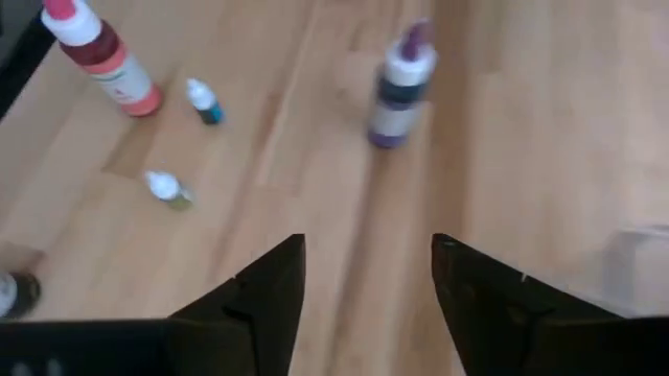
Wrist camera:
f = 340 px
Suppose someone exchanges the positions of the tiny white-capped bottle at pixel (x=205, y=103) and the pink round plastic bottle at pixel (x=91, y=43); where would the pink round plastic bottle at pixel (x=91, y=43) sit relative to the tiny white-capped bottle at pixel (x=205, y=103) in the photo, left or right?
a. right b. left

a

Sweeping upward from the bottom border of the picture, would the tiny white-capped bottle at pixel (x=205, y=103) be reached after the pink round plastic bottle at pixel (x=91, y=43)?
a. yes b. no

b

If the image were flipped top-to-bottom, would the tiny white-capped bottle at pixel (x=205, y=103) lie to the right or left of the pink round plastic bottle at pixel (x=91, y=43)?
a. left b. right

b

